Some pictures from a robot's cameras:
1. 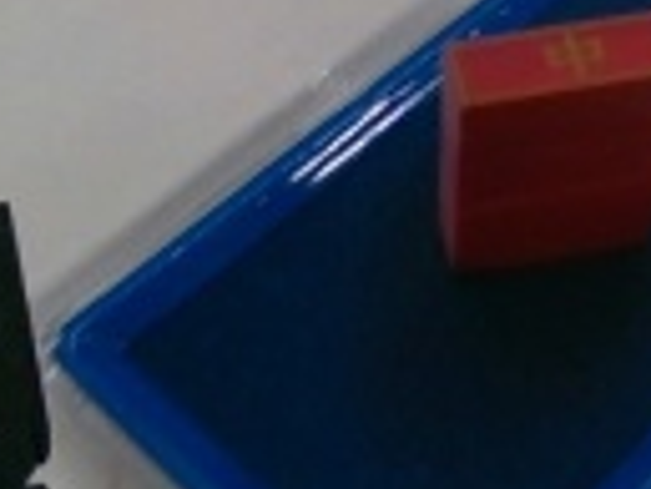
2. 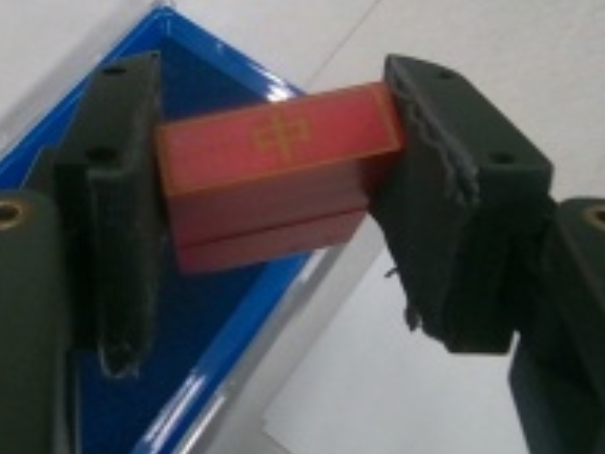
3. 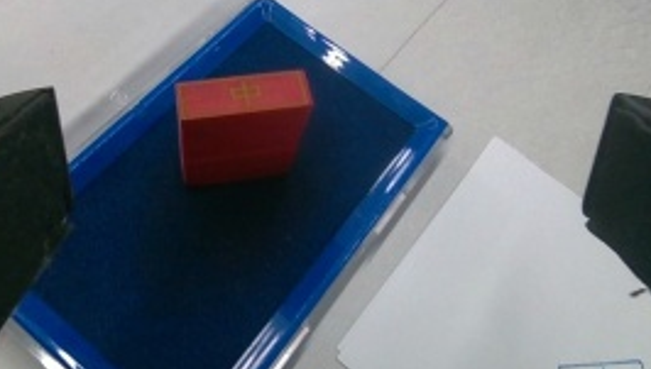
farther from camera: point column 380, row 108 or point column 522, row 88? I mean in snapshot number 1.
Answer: My answer is point column 380, row 108.
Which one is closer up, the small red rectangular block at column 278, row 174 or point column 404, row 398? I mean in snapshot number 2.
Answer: The small red rectangular block at column 278, row 174, it seems.
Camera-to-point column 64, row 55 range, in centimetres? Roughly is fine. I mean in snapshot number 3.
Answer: Around 18 cm.
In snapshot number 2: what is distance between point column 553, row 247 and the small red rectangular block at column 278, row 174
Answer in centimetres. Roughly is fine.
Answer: It's about 4 cm.
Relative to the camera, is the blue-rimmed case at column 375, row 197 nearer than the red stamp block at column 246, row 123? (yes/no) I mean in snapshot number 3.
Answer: No.
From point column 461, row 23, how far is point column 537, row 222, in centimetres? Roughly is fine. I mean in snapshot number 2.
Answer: Straight line: 18 cm.
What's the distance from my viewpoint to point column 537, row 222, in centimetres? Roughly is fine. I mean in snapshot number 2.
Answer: 9 cm, roughly.
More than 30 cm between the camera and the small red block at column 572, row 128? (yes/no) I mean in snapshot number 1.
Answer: No.
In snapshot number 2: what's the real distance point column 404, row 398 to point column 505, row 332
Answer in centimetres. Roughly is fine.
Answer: My estimate is 10 cm.
